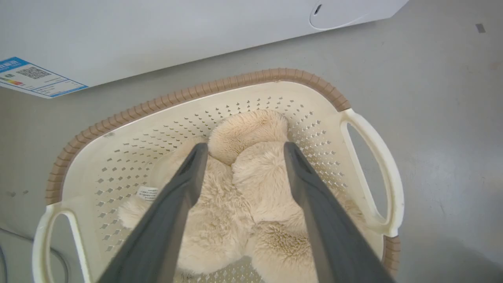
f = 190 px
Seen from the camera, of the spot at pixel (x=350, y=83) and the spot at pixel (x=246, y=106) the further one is the spot at pixel (x=350, y=83).
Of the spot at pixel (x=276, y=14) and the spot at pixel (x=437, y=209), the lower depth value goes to the spot at pixel (x=276, y=14).
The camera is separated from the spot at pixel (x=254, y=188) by 21.5 cm.
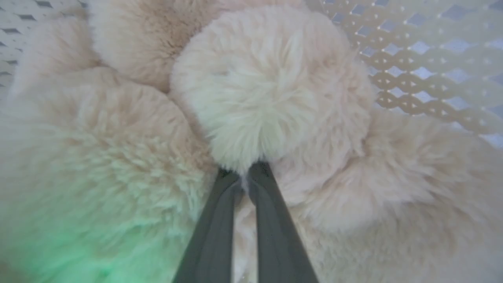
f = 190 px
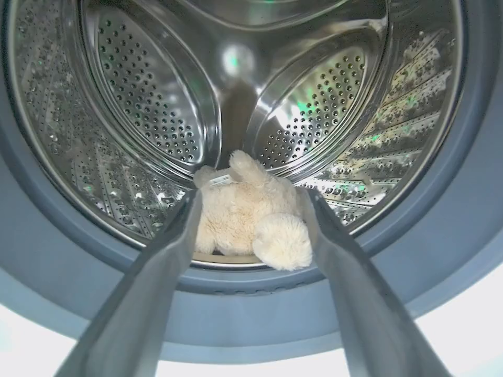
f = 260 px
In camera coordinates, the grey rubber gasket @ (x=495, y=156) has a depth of 14.3 cm.
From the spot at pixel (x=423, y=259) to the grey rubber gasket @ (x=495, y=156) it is 8.3 cm.
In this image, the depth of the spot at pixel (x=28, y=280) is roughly 16.0 cm.
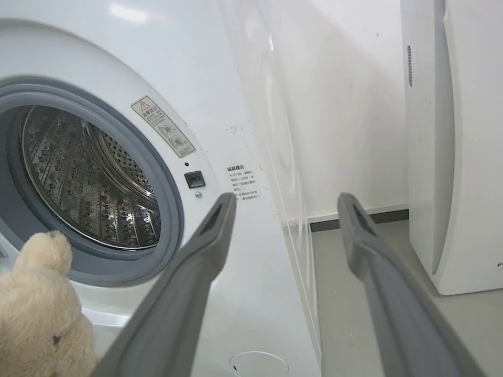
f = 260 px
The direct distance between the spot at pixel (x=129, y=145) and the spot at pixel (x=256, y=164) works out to 16.3 cm.
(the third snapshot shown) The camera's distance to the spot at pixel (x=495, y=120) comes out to 13.9 cm.
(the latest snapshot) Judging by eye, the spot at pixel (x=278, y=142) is 45.2 cm from the camera.
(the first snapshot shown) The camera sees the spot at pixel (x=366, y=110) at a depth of 33.3 cm.
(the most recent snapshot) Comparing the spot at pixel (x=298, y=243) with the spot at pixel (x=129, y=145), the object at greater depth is the spot at pixel (x=298, y=243).
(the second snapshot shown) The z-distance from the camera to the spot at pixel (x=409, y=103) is 17.6 cm.
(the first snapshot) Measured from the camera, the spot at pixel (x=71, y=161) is 18.9 cm away.
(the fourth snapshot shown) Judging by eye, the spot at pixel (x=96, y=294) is 49.9 cm from the camera.
